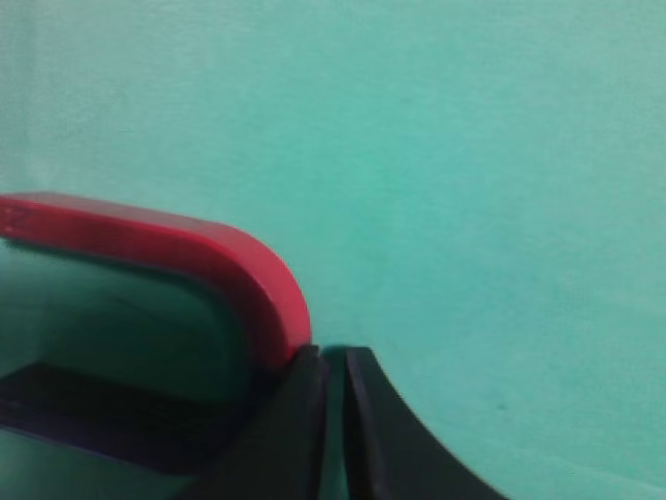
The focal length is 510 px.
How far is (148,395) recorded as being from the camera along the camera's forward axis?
0.125 meters
